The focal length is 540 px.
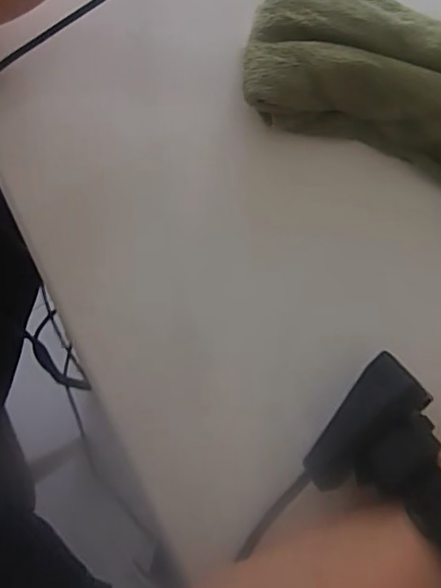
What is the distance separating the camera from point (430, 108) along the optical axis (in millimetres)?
309

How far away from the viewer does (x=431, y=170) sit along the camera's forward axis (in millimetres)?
336

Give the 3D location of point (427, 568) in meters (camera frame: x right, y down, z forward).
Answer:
(0.086, 0.106, 0.278)

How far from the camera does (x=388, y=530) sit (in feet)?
0.941

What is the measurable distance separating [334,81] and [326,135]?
0.149 ft

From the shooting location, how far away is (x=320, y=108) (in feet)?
1.046

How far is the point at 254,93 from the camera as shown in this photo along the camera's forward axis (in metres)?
0.301

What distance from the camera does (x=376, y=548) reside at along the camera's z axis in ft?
0.935

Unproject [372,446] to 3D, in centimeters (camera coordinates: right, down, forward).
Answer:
(7.2, 6.4, 29.8)

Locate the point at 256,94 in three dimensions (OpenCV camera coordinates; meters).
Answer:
(0.022, -0.119, 0.301)

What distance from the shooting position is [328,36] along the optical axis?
31.0 cm

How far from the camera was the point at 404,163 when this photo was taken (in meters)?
0.342

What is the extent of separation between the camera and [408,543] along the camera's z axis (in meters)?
0.283

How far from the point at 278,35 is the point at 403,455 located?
23.6 centimetres
